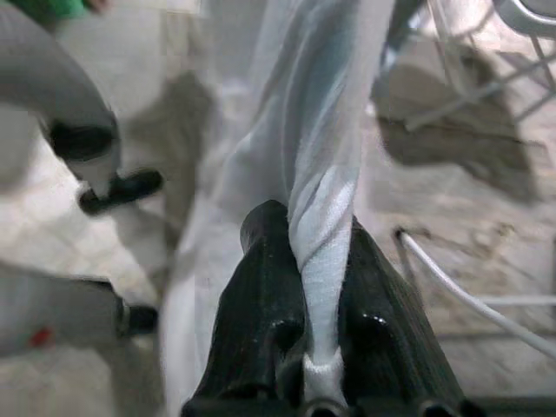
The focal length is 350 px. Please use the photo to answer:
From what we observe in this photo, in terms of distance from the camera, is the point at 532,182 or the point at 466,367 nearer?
the point at 466,367

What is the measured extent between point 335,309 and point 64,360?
861 mm

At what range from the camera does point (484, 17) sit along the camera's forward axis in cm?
124.8

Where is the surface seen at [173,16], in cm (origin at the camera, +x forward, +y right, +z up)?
(100.3, -29.7, 53.9)

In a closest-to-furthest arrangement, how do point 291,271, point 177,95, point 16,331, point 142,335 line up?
point 291,271
point 16,331
point 142,335
point 177,95

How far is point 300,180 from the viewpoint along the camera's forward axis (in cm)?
6.4

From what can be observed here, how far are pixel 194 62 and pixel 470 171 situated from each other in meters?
0.853

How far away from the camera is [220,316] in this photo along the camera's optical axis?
59 mm

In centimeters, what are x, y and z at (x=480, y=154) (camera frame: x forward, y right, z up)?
(106.2, 61.3, 15.4)

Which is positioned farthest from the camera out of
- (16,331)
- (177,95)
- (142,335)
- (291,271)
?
(177,95)

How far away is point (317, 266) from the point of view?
61 millimetres

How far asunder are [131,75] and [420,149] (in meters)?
0.824

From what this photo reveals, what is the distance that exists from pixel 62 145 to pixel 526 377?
1.140 m

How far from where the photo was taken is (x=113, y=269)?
78.5 centimetres

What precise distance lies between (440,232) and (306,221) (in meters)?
1.003

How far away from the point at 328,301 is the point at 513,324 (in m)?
0.764

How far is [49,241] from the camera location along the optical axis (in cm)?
77.9

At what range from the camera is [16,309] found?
29.7 centimetres

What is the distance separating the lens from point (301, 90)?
68mm

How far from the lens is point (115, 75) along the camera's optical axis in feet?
3.021

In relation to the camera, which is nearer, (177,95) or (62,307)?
(62,307)

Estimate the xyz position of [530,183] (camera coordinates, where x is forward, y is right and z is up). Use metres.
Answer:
(1.068, 0.767, 0.065)

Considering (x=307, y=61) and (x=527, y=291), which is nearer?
(x=307, y=61)
